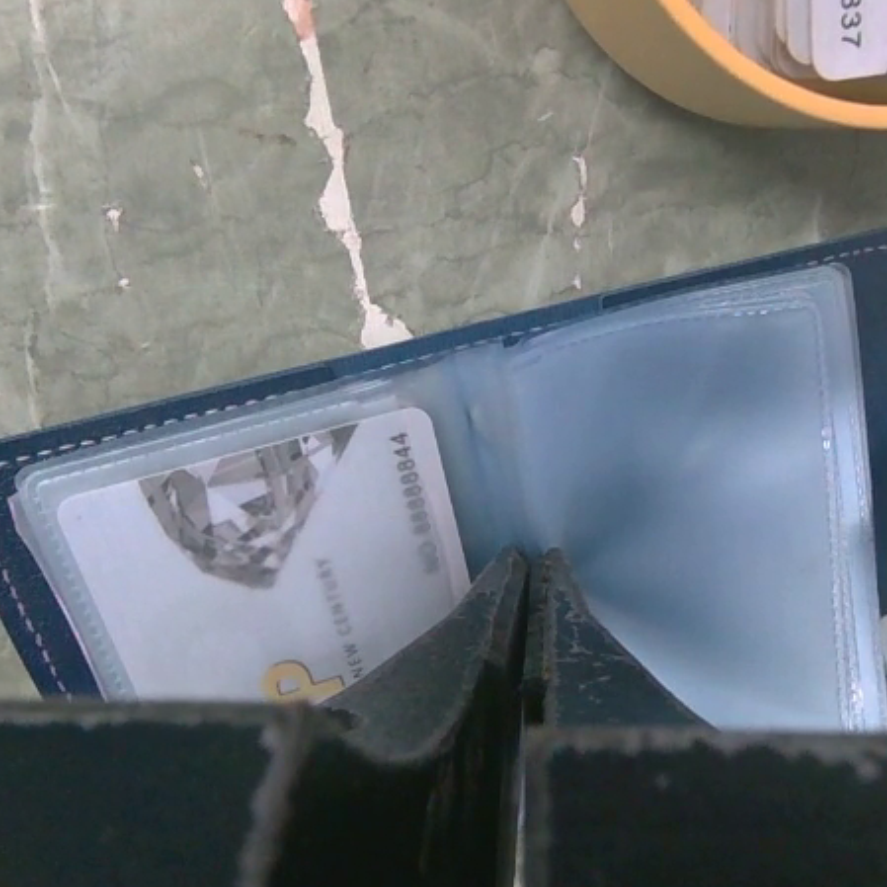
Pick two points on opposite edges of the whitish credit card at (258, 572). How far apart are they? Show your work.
True span ≈ 5.4 cm
Opposite edges: (100, 612), (453, 524)
Apparent span = √((453 - 100)² + (612 - 524)²) = 364 px
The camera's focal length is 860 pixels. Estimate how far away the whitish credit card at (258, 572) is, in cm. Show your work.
Distance from the camera = focal length · true span / apparent span = 860 · 5.4 / 364 = 12.8 cm
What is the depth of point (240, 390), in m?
0.129
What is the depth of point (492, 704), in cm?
8.1
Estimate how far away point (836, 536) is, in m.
0.151
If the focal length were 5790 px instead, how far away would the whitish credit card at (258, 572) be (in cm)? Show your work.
Distance from the camera = focal length · true span / apparent span = 5790 · 5.4 / 364 = 85.9 cm
